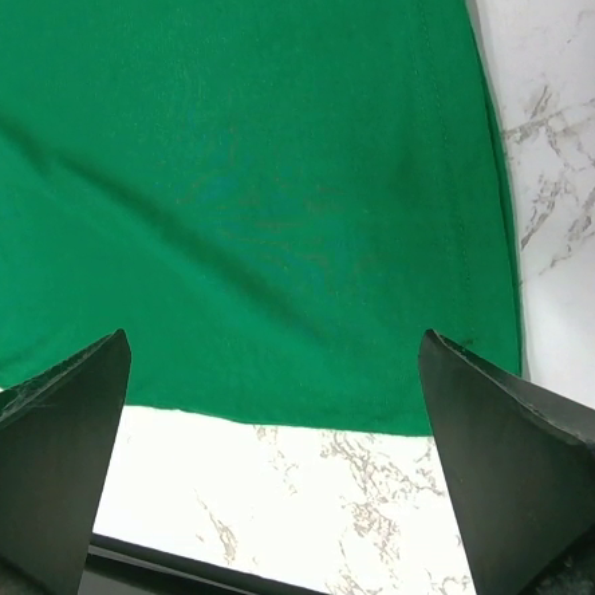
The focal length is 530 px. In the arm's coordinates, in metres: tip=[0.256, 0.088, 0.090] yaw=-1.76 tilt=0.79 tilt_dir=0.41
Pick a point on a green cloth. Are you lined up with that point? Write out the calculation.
Green cloth: pixel (225, 156)
Going straight down, the gripper lands at: (368, 284)
Offset right in the image: about -0.068 m
Offset up in the image: about 0.052 m
Image right, in the arm's axes = (cos(yaw), sin(yaw)) = (cos(-1.76), sin(-1.76)) = (-0.188, -0.982)
Image up, in the arm's axes = (-sin(yaw), cos(yaw)) = (0.982, -0.188)
Move = offset right * image right + offset up * image up = -0.068 * (-0.188, -0.982) + 0.052 * (0.982, -0.188) = (0.064, 0.057) m
Target = tip + move = (0.256, 0.088) + (0.064, 0.057) = (0.320, 0.145) m
Distance to move = sqrt(0.064^2 + 0.057^2) = 0.086 m
Lined up (within 0.02 m)? 0.086 >= 0.02, so no
